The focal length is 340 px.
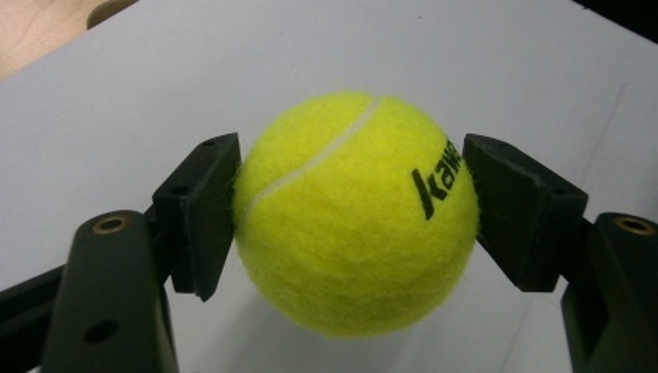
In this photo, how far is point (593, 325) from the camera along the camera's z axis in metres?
0.067

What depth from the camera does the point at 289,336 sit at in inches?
5.91

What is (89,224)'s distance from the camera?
73 mm

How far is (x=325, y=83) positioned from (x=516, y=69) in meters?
0.143

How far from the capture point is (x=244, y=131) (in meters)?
0.192

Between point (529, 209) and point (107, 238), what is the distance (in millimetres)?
95

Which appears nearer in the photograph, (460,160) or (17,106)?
(460,160)

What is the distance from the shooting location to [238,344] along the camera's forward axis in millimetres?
146

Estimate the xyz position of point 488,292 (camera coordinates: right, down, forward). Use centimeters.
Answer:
(8.1, 5.4, 17.0)

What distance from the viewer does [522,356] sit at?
15.9cm

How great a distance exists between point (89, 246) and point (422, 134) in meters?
0.080

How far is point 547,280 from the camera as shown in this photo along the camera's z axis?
0.084 meters

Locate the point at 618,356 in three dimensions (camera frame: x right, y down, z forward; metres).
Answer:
(0.048, 0.028, 0.055)

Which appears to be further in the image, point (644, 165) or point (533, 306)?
point (644, 165)

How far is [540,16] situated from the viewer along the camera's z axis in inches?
10.75

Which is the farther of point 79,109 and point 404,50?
point 404,50

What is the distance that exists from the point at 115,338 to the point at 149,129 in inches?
6.36
